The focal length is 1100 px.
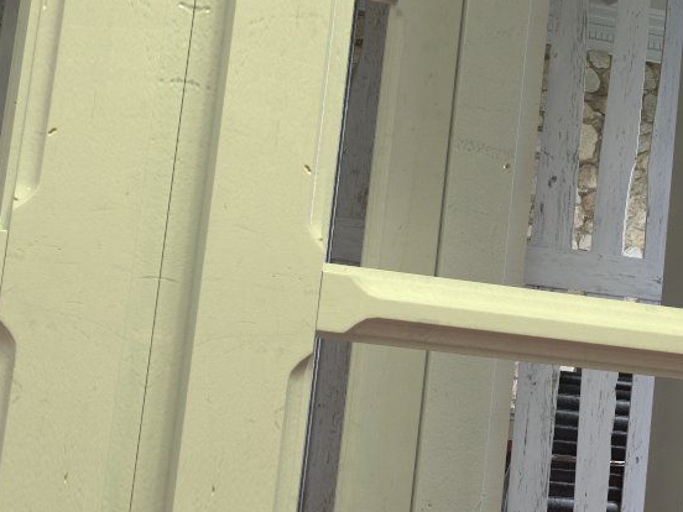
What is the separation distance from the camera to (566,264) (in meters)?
3.31

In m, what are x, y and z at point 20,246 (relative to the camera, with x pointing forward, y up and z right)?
(0.54, 0.00, -0.16)

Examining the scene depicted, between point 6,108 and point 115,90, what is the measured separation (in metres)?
0.88

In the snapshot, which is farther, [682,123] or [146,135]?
[682,123]

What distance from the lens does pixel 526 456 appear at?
3276mm

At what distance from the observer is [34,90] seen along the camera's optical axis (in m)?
0.55

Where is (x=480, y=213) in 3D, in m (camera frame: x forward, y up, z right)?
(1.54, 0.06, 0.19)

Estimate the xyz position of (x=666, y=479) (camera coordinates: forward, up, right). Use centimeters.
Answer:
(302, -58, 84)

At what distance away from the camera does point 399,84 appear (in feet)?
4.98

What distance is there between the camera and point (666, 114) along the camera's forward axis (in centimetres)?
342

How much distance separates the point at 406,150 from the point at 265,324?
0.97 meters

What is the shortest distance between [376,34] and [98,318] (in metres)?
2.68

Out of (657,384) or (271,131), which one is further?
(657,384)

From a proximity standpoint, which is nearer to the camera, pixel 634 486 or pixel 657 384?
pixel 657 384

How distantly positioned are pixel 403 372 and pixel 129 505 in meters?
0.96

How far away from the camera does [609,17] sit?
21.4 feet

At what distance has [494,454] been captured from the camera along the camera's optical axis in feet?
5.12

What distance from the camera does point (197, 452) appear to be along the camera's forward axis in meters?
0.57

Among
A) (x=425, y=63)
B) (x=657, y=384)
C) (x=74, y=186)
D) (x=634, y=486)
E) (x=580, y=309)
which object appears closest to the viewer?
(x=74, y=186)

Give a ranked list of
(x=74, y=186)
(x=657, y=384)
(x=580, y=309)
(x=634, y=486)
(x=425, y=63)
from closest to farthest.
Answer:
(x=74, y=186) → (x=580, y=309) → (x=425, y=63) → (x=657, y=384) → (x=634, y=486)

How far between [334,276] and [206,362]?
0.08m

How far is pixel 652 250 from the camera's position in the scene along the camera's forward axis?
134 inches

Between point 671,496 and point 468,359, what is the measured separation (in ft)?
5.51
